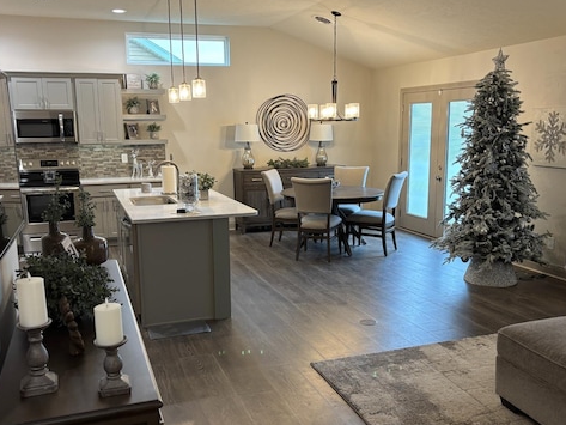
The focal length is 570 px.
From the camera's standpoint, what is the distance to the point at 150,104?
7963 millimetres

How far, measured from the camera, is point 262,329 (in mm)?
4457

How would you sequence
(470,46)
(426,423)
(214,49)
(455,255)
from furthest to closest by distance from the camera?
1. (214,49)
2. (470,46)
3. (455,255)
4. (426,423)

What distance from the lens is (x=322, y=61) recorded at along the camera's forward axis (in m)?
8.85

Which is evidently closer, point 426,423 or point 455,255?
point 426,423

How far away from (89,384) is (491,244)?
4474 millimetres

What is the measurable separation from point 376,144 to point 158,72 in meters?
3.51

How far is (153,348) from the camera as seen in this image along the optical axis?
4.11 meters

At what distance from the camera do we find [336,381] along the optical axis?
138 inches

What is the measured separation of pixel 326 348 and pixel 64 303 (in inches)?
92.3

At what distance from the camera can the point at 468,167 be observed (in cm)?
556

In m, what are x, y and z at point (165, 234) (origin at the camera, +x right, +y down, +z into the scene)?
(-0.89, 0.17, 4.39)

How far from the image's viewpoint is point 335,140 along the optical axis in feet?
29.9

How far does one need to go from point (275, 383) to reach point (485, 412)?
4.04 feet

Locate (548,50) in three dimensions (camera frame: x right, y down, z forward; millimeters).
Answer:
(2640, -1602, 5751)

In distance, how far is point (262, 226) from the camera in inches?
331

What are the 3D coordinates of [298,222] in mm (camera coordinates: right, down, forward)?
(187, 117, 6874)

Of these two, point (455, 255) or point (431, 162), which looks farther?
point (431, 162)

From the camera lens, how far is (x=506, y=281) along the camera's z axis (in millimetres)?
5527

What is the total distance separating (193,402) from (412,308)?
2.37 metres

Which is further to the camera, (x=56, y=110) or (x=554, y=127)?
(x=56, y=110)

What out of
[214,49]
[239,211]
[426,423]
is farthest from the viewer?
[214,49]

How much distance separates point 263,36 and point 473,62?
313 cm
